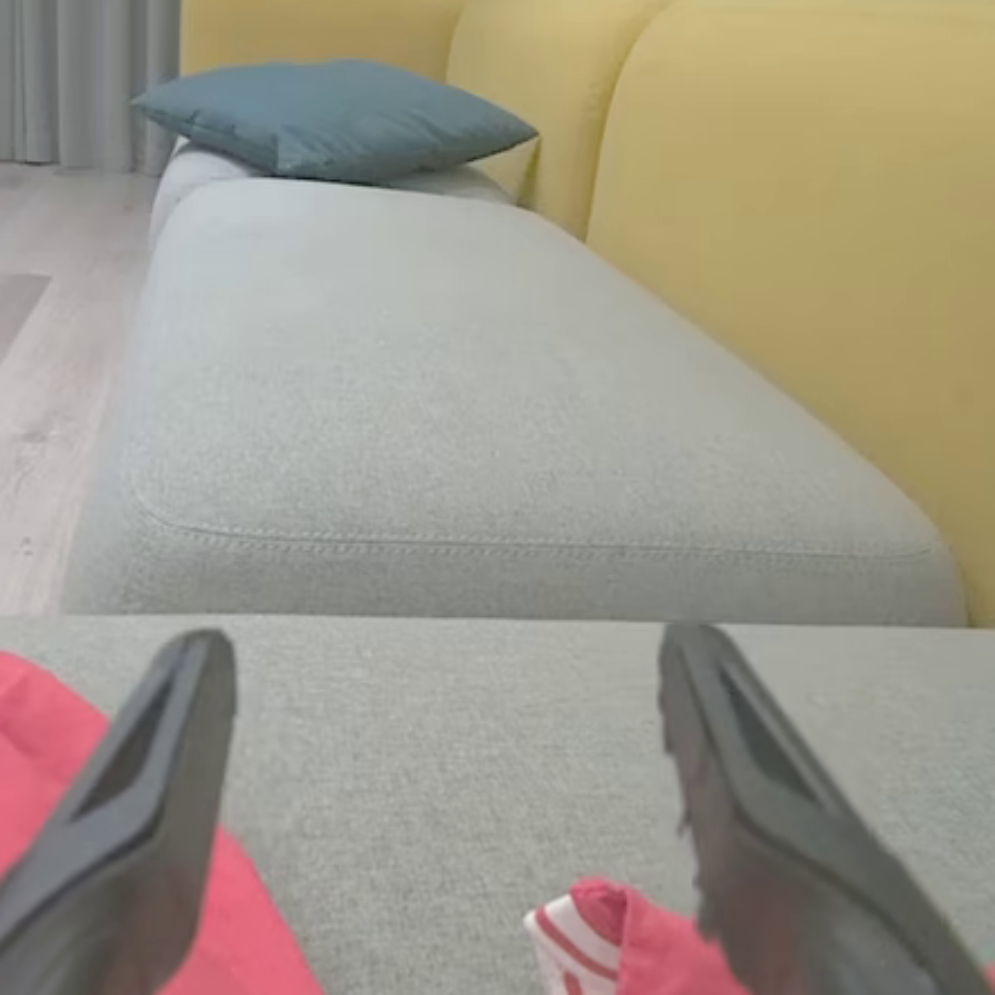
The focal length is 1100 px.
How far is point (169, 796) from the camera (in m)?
0.082
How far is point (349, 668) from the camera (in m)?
0.426
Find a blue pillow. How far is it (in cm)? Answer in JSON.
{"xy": [315, 120], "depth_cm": 159.6}
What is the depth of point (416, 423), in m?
0.700
